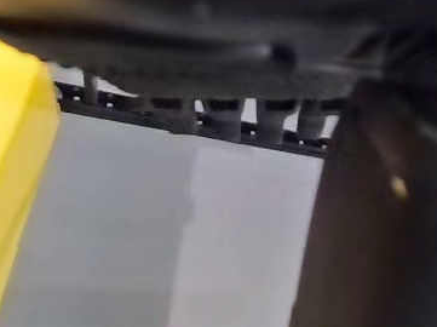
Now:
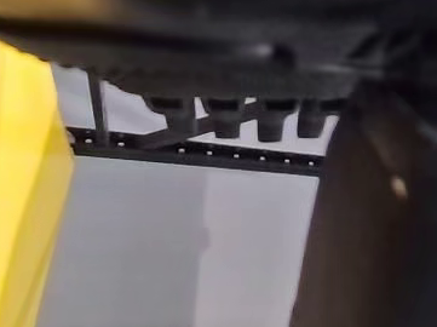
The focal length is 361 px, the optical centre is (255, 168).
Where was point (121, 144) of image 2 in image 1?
[110, 105]
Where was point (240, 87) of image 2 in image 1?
on the gripper
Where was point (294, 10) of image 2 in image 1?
on the gripper
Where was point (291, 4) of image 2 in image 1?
on the gripper
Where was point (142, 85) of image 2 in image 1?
on the gripper
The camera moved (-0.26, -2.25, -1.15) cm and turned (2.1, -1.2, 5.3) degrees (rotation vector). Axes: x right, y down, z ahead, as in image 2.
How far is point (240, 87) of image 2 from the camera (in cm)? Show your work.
Same point in image 1: it moves with the camera, so can't triangulate
Depth by eye ≈ 6.8 cm
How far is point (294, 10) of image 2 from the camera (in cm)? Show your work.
Same point in image 1: it moves with the camera, so can't triangulate
Depth by eye ≈ 4.7 cm
